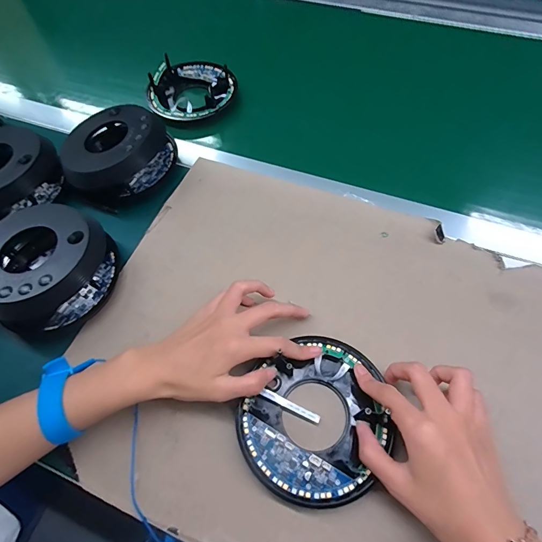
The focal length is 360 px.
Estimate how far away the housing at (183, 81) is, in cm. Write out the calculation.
Edge pixels: (147, 87), (237, 87)
Real span: about 13.2 cm
Span in the image = 237 - 147 = 90 px
Distance = focal length * real span / span in the image = 360 * 13.2 / 90 = 52.8 cm
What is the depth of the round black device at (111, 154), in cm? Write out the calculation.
Edge pixels: (66, 179), (166, 129)
Real span: about 13.9 cm
Span in the image = sqrt((166 - 66)^2 + (179 - 129)^2) = 112 px
Distance = focal length * real span / span in the image = 360 * 13.9 / 112 = 44.7 cm
